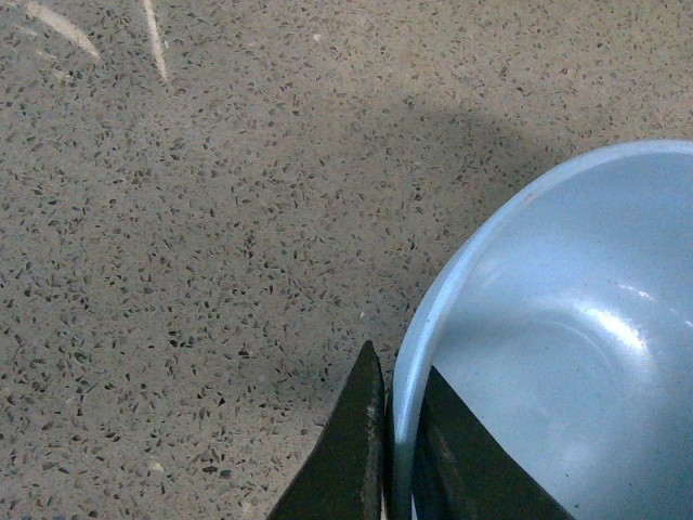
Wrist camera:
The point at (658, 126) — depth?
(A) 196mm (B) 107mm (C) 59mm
A

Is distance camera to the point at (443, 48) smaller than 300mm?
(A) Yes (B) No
A

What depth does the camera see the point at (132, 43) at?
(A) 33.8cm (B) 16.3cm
B

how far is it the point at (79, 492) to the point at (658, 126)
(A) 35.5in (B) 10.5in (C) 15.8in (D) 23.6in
B

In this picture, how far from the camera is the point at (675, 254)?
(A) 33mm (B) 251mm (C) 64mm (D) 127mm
D

